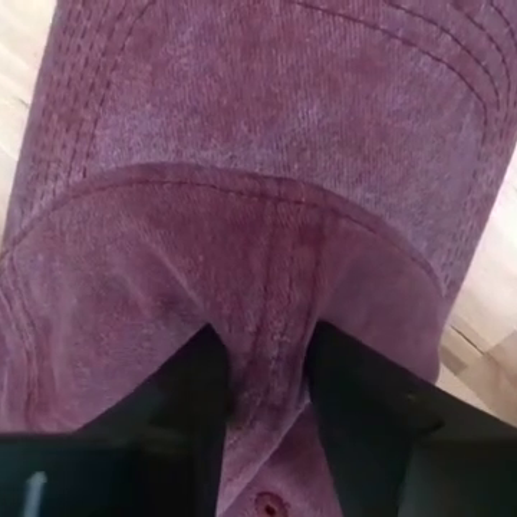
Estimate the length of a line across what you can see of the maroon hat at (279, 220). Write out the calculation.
Actual span: about 13.3 cm
Edges: (25, 135), (460, 281)
Span in pixels = sqrt((460 - 25)^2 + (281 - 135)^2) = 459 px
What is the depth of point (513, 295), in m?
0.168
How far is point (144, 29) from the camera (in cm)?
10.9
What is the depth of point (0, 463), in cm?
3.4
